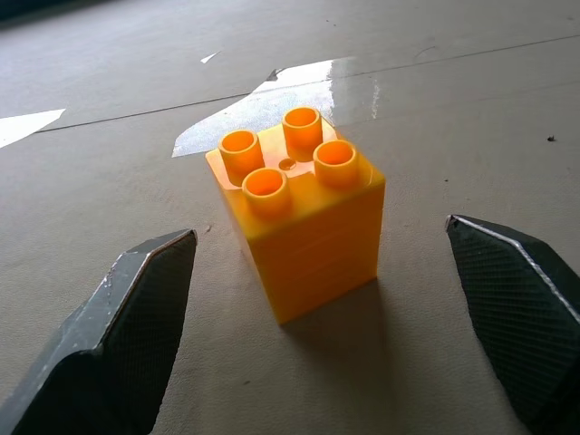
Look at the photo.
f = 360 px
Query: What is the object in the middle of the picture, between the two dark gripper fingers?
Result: It is a yellow-orange plastic toy building block with studs on top.
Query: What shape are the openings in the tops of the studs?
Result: Round.
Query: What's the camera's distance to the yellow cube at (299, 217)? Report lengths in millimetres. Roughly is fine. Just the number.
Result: 73
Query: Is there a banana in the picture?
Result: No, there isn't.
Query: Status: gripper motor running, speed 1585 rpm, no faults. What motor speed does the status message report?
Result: 1585 rpm.
